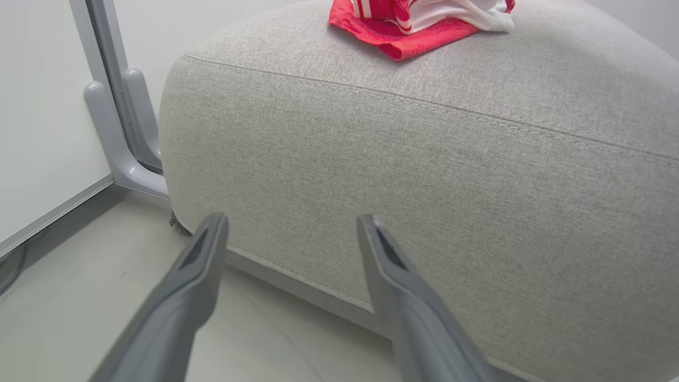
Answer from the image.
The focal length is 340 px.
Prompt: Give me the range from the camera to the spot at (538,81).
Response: 26.1 cm

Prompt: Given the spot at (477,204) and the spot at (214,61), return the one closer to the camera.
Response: The spot at (477,204)

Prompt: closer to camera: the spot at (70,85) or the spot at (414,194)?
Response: The spot at (414,194)

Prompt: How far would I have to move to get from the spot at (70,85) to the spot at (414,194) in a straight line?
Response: 52.5 cm

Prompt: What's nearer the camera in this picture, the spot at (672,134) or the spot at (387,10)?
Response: The spot at (672,134)

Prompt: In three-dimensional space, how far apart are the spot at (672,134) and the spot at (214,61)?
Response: 36.2 cm

